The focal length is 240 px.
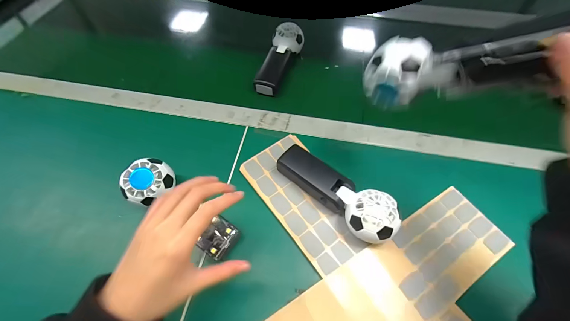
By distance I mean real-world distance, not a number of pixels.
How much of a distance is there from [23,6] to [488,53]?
1072mm

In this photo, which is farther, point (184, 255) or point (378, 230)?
point (378, 230)

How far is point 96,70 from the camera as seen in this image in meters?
1.063

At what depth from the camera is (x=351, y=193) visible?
31.5cm

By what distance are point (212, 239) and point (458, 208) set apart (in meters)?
0.338

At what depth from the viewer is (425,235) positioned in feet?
1.065

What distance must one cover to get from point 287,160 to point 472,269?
0.269 meters

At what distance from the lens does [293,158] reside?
1.125ft

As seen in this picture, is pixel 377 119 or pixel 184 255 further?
pixel 377 119

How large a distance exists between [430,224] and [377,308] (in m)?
0.136

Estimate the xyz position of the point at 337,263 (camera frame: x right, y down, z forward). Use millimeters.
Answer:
(64, 126, 300)

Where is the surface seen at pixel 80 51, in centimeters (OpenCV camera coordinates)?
(-81.1, -43.3, 97.0)

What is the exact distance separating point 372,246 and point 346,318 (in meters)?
0.087

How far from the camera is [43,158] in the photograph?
70.9 cm

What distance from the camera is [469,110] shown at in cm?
33.2

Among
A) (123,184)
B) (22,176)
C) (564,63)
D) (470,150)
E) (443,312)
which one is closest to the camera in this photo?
(564,63)

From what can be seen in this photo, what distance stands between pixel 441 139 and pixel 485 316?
24.7cm

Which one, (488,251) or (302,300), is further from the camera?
(488,251)

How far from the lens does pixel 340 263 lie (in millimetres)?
299

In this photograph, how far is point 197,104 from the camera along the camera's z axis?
445mm

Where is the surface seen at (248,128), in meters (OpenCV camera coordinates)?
(-0.063, -0.055, 0.420)

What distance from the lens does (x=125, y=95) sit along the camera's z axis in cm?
47.2

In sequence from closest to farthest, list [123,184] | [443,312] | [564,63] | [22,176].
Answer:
[564,63], [443,312], [123,184], [22,176]
